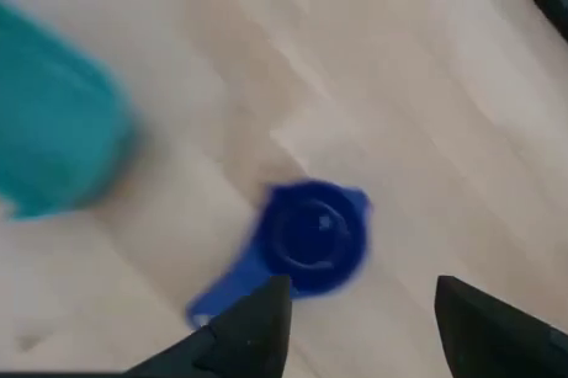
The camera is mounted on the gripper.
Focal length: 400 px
From the hand camera, give the light blue cup at (35, 122)'s vertical offset from the gripper centerline. In millimeters, please. Roughly is fine.

Just 23 mm up.

Teleop check — nudging the hand 470 mm forward, would it still be short of the light blue cup at (35, 122)? (Y/N)

N.

